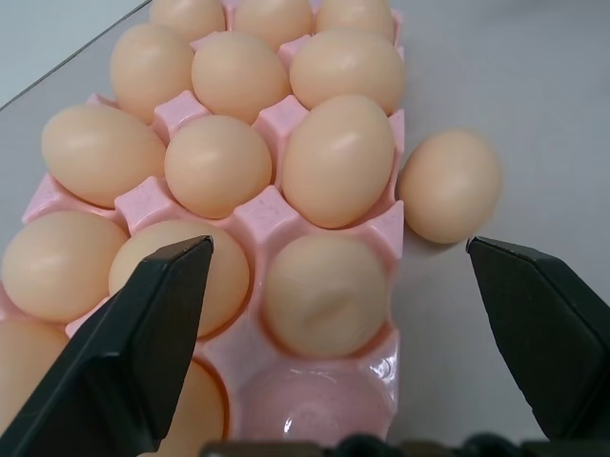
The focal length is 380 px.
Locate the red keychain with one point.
This image doesn't seem to have a red keychain in it.

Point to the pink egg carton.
column 272, row 212

